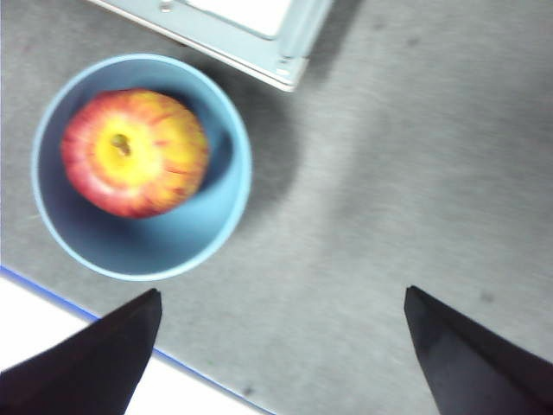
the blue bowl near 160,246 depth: 23.0 cm
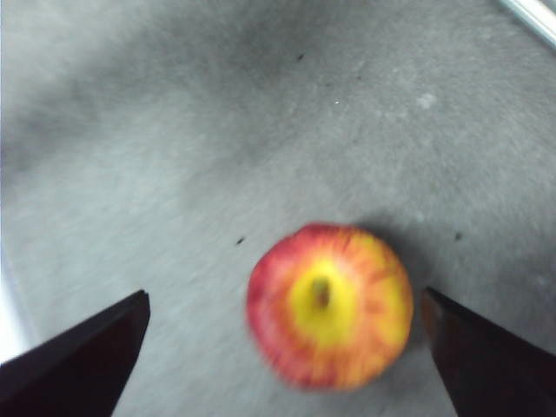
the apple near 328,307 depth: 15.7 cm
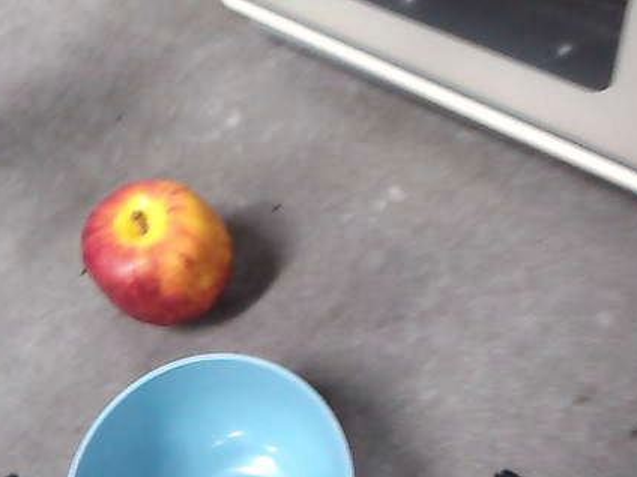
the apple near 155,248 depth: 32.6 cm
